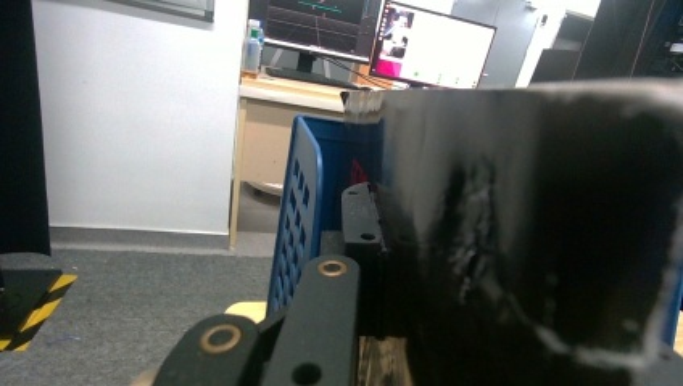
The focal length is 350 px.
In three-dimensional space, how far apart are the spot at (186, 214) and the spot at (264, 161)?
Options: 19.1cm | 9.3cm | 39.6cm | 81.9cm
39.6cm
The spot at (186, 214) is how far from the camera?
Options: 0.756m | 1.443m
1.443m
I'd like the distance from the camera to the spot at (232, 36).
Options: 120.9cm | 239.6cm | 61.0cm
120.9cm
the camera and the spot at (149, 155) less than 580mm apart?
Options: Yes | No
No
